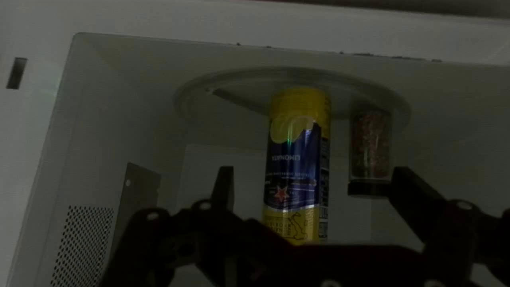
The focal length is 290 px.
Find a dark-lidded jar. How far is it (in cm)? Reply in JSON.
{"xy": [370, 145], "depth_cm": 29.8}
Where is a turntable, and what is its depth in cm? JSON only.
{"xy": [247, 86], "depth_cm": 29.1}
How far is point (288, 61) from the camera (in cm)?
23.9
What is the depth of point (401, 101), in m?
0.290
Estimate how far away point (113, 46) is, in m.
0.238
